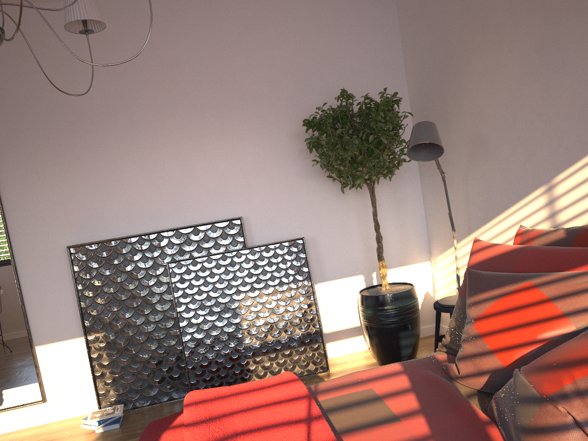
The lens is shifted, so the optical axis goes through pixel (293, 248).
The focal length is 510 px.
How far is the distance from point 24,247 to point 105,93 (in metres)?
1.23

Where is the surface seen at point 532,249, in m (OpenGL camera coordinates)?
(1.03, 0.00, -2.19)

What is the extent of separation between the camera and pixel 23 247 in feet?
11.8

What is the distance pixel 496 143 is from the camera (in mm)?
3076

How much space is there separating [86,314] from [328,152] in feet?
6.69

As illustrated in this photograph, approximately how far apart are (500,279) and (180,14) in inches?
116

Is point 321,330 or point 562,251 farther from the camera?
point 321,330

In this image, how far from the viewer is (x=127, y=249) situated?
12.0 ft

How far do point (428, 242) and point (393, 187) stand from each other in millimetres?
546

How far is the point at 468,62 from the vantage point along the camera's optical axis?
320cm

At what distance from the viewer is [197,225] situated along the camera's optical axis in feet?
12.2

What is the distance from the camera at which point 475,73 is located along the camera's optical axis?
3.15 meters

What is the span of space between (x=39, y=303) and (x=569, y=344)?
3.38 meters

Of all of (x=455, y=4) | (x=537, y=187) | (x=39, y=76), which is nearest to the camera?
(x=537, y=187)

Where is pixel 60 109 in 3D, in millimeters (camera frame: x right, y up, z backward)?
(-1644, 977, -3571)

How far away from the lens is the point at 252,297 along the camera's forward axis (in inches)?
147

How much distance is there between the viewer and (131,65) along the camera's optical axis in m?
3.65

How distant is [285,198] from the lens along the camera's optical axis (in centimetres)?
394

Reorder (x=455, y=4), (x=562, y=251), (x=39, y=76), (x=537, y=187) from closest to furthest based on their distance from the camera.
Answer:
(x=562, y=251) → (x=537, y=187) → (x=455, y=4) → (x=39, y=76)

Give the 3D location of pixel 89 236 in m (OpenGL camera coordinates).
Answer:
(-1.47, 0.09, -3.67)

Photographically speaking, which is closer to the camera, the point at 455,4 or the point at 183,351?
the point at 455,4

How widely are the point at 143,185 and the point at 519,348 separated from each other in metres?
2.82

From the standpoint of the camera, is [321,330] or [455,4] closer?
[455,4]
